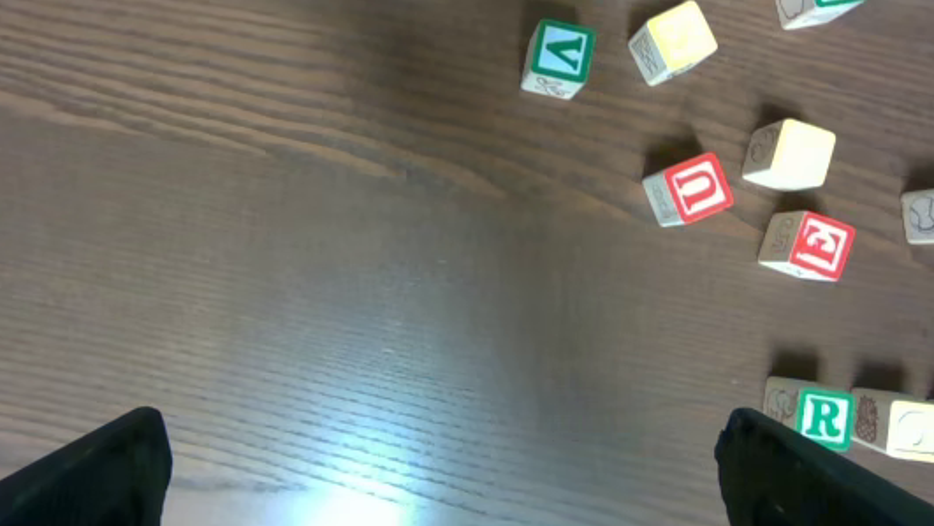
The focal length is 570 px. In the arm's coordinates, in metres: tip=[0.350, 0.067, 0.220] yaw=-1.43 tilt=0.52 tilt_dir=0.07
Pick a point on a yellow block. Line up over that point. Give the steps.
Yellow block: at (678, 27)
Where the gripper would land: (421, 325)
Error right in the picture ≈ 0.133 m
Error up in the picture ≈ 0.159 m
Picture right, in the arm's axes = (cos(yaw), sin(yaw)) = (cos(-1.43), sin(-1.43)) = (0.140, -0.990)
Picture up, in the arm's axes = (-sin(yaw), cos(yaw)) = (0.990, 0.140)
Move = error right × picture right + error up × picture up = 0.133 × (0.140, -0.990) + 0.159 × (0.990, 0.140) = (0.176, -0.109) m
Goal = tip + move = (0.350, 0.067) + (0.176, -0.109) = (0.526, -0.042) m
Length of the move = √(0.176² + (-0.109)²) = 0.207 m
Already lined up (within 0.02 m)? 0.207 ≥ 0.02, so no
